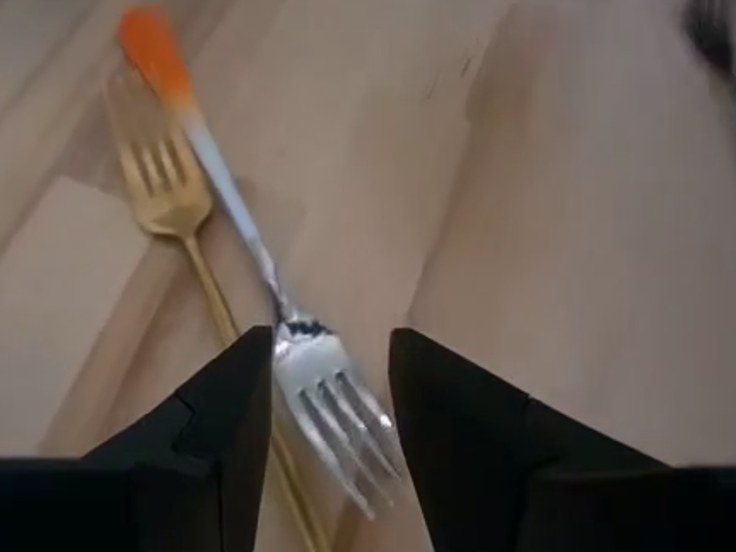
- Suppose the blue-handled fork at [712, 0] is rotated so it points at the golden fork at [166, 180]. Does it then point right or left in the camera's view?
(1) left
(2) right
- (1) left
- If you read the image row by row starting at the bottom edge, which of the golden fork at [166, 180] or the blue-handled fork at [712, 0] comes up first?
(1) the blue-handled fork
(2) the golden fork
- (2) the golden fork
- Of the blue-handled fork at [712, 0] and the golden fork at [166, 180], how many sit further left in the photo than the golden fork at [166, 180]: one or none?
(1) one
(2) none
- (2) none
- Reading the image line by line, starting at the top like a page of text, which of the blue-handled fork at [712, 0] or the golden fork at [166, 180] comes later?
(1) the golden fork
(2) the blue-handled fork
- (1) the golden fork
